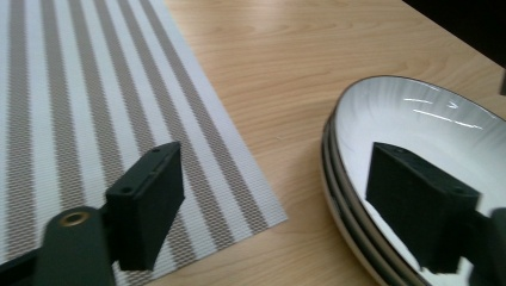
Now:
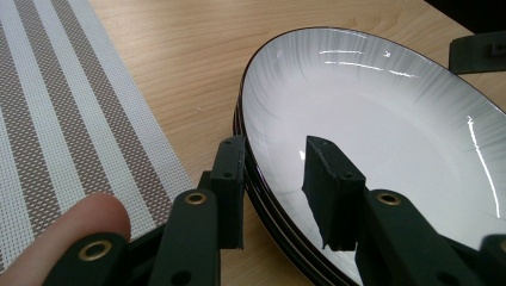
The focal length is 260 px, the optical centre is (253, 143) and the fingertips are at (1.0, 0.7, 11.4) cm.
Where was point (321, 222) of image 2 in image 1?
[410, 239]
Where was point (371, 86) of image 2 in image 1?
[429, 129]
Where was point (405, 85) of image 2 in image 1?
[462, 133]
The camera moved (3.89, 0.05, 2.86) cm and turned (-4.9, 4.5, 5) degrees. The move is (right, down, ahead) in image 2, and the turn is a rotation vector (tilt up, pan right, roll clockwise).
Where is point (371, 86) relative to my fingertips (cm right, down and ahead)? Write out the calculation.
In image 1: (429, 129)
Lens distortion: small
Without the rotation = (429, 129) rotated by (4.9, -4.5, -5) degrees = (400, 94)
Shift in x = 400 - 371 = 29 px
Pixels from centre = 400 - 253 = 147 px
Depth = (focal length × move right - pixels from centre × move ahead) / shift = (260 × 3.89 - 147 × 2.86) / 29 = (1011.4 - 420.42) / 29 = 590.98 / 29 = 20.4 cm
Right of the camera = (x - centre x) × depth / focal length = (371 - 253) × 20.4 / 260 = 9.3 cm
Down from the camera = (y - centre y) × depth / focal length = (86 - 143) × 20.4 / 260 = -4.5 cm
From the fingertips = (right, down, depth) - fingertips = (9.3, -4.5, 20.4) - (1.0, 0.7, 11.4) = (8.3, -5.2, 9.0) cm
Between the fingers? no
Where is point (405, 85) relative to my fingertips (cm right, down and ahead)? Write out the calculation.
In image 1: (462, 133)
Lens distortion: small
Without the rotation = (462, 133) rotated by (4.9, -4.5, -5) degrees = (430, 95)
Shift in x = 430 - 405 = 25 px
Pixels from centre = 430 - 253 = 177 px
Depth = (focal length × move right - pixels from centre × move ahead) / shift = (260 × 3.89 - 177 × 2.86) / 25 = (1011.4 - 506.22) / 25 = 505.18 / 25 = 20.2 cm
Right of the camera = (x - centre x) × depth / focal length = (405 - 253) × 20.2 / 260 = 11.8 cm
Down from the camera = (y - centre y) × depth / focal length = (85 - 143) × 20.2 / 260 = -4.5 cm
From the fingertips = (right, down, depth) - fingertips = (11.8, -4.5, 20.2) - (1.0, 0.7, 11.4) = (10.8, -5.2, 8.8) cm
Between the fingers? no
